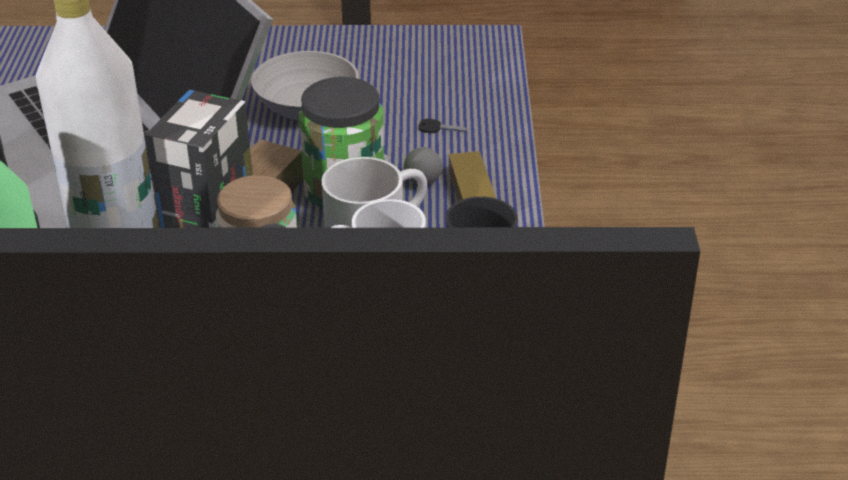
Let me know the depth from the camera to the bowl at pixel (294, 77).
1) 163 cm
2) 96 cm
1) 163 cm
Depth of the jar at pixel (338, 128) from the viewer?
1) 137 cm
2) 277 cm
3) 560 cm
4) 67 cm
1) 137 cm
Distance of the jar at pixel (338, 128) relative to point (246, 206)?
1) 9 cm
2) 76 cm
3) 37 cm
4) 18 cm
4) 18 cm
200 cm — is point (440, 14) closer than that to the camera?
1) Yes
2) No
2) No
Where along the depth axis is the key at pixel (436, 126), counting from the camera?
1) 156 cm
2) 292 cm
1) 156 cm
